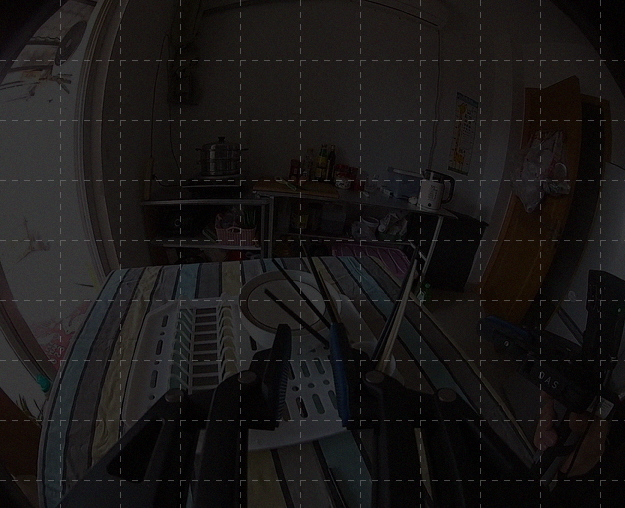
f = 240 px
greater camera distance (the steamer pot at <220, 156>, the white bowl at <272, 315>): the steamer pot
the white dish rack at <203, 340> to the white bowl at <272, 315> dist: 13.0 cm
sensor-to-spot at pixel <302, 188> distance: 118.9 cm
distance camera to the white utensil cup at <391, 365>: 27.8 cm
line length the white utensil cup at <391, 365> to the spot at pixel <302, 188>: 106.4 cm
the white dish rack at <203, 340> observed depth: 35.3 cm
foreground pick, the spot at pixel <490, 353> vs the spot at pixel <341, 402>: the spot at pixel <341, 402>
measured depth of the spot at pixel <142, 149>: 93.2 cm
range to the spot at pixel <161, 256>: 132.7 cm
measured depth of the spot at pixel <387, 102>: 129.9 cm
